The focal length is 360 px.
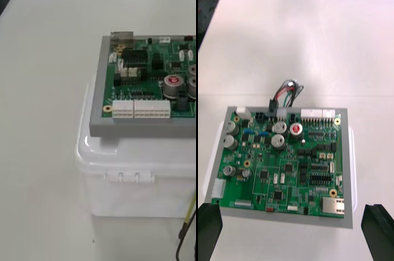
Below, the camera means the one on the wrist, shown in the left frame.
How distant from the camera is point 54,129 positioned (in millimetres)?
533

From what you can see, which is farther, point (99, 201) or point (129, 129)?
point (99, 201)

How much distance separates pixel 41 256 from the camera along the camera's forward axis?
1.249 feet

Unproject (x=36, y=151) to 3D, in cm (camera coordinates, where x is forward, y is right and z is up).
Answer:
(50.1, -8.5, -2.9)

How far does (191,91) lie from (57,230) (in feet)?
0.699

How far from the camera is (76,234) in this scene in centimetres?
39.9

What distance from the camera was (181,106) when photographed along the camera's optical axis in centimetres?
31.1

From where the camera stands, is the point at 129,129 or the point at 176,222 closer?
the point at 129,129

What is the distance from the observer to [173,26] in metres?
0.749

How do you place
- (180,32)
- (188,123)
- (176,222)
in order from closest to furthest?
(188,123), (176,222), (180,32)

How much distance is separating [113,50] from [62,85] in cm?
22.8

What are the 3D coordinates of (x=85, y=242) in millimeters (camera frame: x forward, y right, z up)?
(389, -13, -123)

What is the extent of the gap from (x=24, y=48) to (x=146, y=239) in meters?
0.473

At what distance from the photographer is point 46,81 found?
2.055ft

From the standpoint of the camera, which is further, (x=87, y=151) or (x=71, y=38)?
(x=71, y=38)

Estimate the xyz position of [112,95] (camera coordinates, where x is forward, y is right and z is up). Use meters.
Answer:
(0.338, 0.014, 0.032)

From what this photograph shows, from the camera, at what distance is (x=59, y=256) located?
38.0 centimetres

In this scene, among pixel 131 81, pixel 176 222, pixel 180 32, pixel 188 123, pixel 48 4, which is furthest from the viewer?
pixel 48 4

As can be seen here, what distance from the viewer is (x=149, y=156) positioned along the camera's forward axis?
33.2 centimetres

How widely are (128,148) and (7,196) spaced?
7.47 inches

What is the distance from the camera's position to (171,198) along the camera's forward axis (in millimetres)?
373

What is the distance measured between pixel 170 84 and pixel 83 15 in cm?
54.3

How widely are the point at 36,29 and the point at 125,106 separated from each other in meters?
0.527
